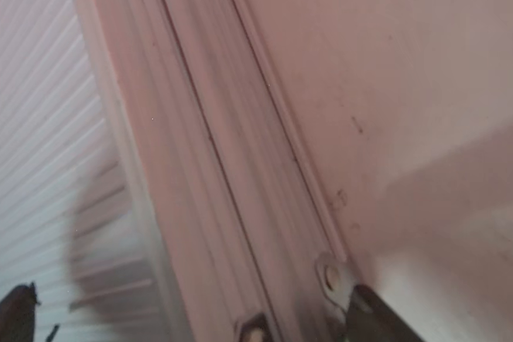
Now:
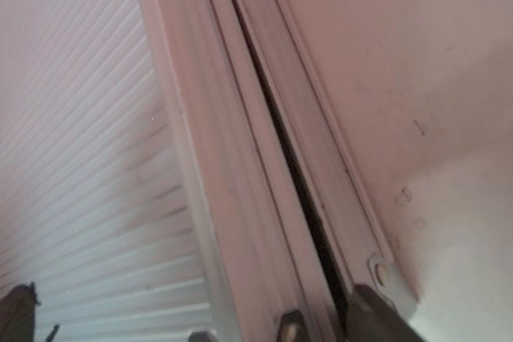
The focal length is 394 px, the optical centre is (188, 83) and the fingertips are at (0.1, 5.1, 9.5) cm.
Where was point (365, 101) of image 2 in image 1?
[302, 93]
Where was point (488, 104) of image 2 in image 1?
[428, 101]
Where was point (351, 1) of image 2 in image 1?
out of view
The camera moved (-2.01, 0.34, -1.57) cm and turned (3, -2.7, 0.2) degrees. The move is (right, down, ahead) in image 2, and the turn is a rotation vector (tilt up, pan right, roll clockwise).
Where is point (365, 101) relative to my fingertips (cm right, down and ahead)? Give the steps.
Same point in image 1: (302, 93)
Lens distortion: small
Corrected for the turn = (302, 93) rotated by (-3, 2.7, -0.2) degrees = (323, 114)
Parallax in x = 323 - 365 = -42 px
Pixels from centre = 323 - 188 = 135 px
Depth = (focal length · move right - pixels from centre · move ahead) / parallax = (394 · (-2.01) - 135 · (-1.57)) / (-42) = (-791.94 - (-211.95)) / (-42) = -579.99 / (-42) = 13.8 cm
Right of the camera = (x - centre x) · depth / focal length = (365 - 188) · 13.8 / 394 = 6.2 cm
Down from the camera = (y - centre y) · depth / focal length = (101 - 83) · 13.8 / 394 = 0.6 cm
From the fingertips = (right, down, depth) - fingertips = (6.2, 0.6, 13.8) - (0.1, 5.1, 9.5) = (6.1, -4.5, 4.3) cm
If I closed now, would that point be between the fingertips? no
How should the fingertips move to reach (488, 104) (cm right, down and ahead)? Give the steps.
Same point in image 1: (428, 101)
Lens distortion: small
Corrected for the turn = (428, 101) rotated by (-3, 2.7, -0.2) degrees = (455, 122)
Parallax in x = 455 - 488 = -33 px
Pixels from centre = 455 - 188 = 267 px
Depth = (focal length · move right - pixels from centre · move ahead) / parallax = (394 · (-2.01) - 267 · (-1.57)) / (-33) = (-791.94 - (-419.19)) / (-33) = -372.75 / (-33) = 11.3 cm
Right of the camera = (x - centre x) · depth / focal length = (488 - 188) · 11.3 / 394 = 8.6 cm
Down from the camera = (y - centre y) · depth / focal length = (104 - 83) · 11.3 / 394 = 0.6 cm
From the fingertips = (right, down, depth) - fingertips = (8.6, 0.6, 11.3) - (0.1, 5.1, 9.5) = (8.5, -4.5, 1.8) cm
If I closed now, would that point be between the fingertips? no
